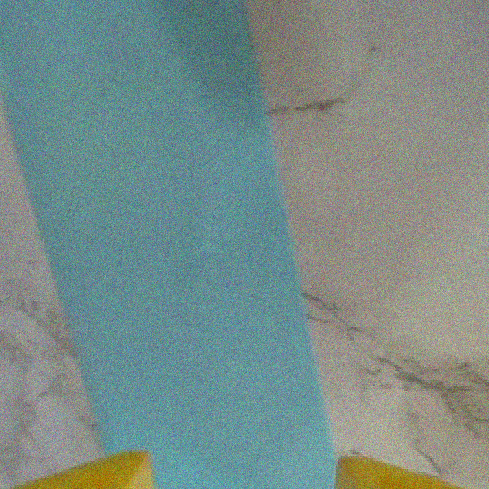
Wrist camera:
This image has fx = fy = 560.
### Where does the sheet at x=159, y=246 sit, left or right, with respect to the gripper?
left

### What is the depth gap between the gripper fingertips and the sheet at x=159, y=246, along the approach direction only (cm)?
approx. 6 centimeters

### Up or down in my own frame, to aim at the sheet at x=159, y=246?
up

